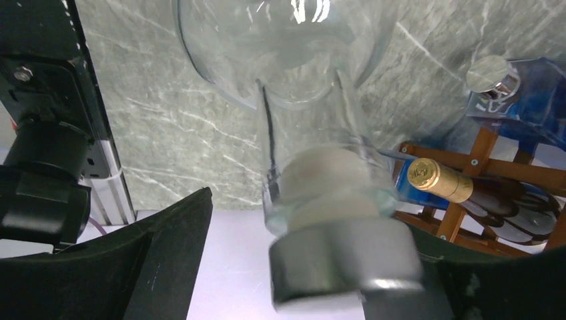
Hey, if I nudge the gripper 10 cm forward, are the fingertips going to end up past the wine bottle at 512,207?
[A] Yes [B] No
A

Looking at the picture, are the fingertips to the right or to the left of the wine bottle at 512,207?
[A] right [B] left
B

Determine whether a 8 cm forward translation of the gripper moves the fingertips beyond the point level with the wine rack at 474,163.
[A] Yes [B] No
B

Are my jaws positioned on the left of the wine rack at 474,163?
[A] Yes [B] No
A

